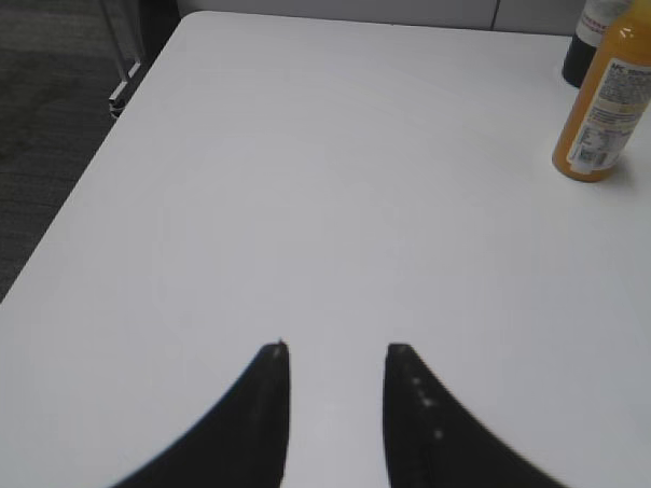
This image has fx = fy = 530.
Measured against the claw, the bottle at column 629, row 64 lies right.
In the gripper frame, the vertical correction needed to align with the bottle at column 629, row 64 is six centimetres up.
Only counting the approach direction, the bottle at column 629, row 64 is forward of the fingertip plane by thirty-two centimetres.
